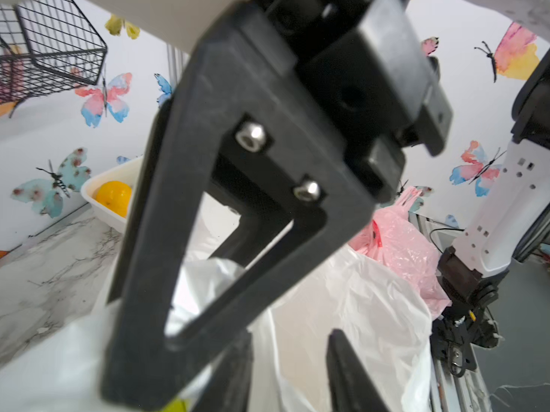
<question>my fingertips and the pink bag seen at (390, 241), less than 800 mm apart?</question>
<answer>Yes.</answer>
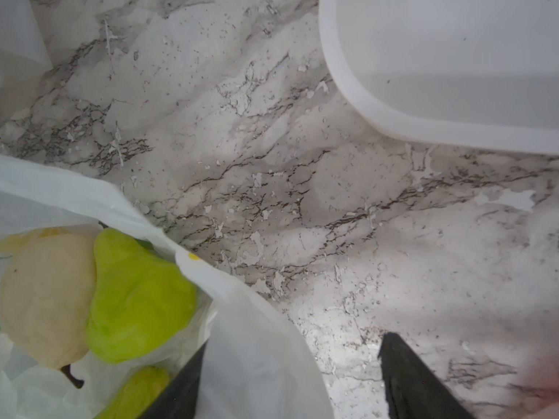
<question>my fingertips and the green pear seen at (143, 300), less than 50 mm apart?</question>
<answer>No.</answer>
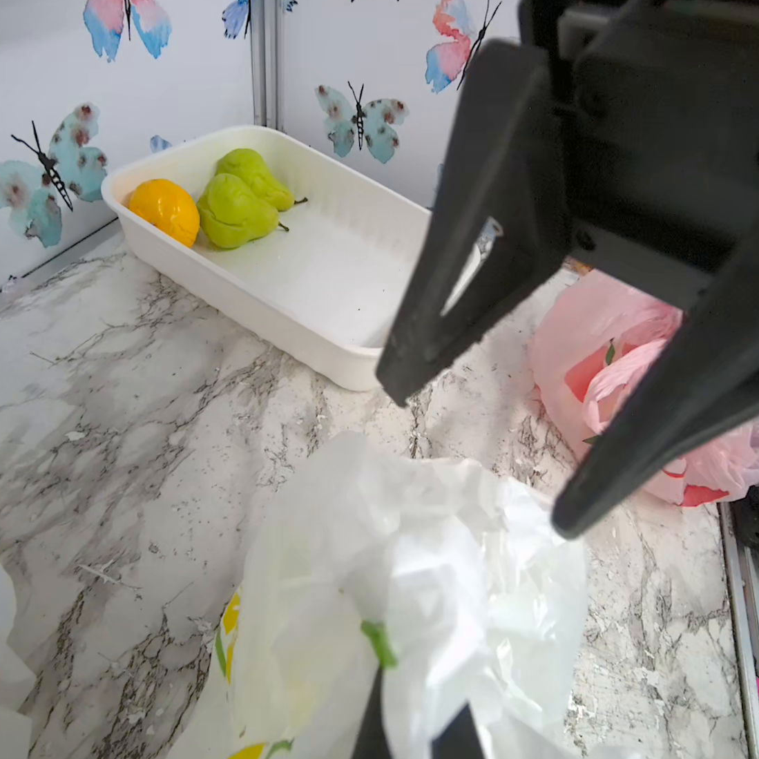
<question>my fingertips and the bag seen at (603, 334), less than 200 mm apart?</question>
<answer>No.</answer>
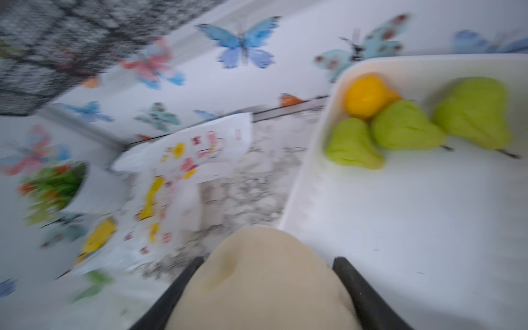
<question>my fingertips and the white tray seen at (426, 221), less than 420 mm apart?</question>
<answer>Yes.</answer>
